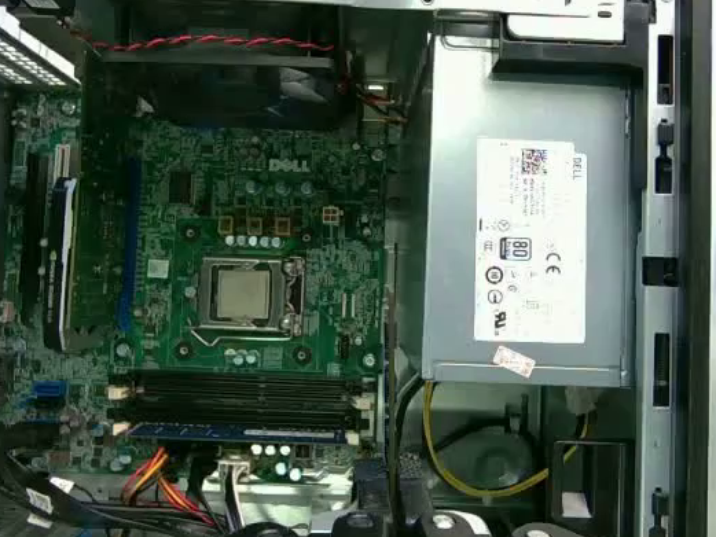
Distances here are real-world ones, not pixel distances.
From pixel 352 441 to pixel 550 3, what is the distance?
9.81 inches

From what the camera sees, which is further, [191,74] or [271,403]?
[271,403]

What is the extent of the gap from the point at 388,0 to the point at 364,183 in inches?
6.31

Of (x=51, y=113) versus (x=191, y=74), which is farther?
(x=51, y=113)

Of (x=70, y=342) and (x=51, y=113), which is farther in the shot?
(x=51, y=113)

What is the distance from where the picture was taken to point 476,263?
21.0 centimetres

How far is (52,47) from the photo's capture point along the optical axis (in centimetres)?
27.3

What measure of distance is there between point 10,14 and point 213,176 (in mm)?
139

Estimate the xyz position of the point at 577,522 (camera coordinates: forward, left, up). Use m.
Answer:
(0.210, -0.084, -0.097)

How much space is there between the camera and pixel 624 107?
21.2 centimetres

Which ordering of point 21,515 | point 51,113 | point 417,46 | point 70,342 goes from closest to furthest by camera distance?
point 417,46 < point 70,342 < point 21,515 < point 51,113

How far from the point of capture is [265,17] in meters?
0.208

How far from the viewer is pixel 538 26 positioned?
0.199m

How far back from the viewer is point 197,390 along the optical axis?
1.119 feet

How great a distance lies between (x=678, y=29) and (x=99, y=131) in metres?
0.280

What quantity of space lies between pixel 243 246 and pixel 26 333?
0.149 m

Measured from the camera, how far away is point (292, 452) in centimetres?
34.3

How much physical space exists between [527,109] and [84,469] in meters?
0.330

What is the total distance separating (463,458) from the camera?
358 mm

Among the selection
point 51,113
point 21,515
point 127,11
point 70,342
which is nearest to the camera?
point 127,11

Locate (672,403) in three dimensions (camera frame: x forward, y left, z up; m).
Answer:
(0.200, -0.115, -0.049)

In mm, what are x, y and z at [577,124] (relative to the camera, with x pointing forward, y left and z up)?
(211, -86, 56)

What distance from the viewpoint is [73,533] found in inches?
11.93
